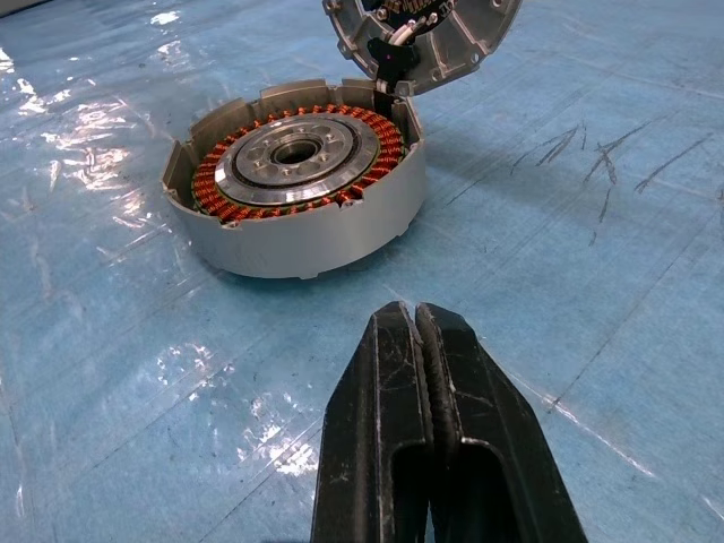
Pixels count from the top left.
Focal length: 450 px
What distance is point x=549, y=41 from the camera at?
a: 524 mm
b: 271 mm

b

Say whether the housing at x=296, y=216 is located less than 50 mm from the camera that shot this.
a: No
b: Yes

a

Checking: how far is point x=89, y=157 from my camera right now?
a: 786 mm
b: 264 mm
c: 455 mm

b

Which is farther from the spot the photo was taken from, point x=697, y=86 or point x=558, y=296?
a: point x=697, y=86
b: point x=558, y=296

a

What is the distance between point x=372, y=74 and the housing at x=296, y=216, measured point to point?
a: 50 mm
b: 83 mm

b

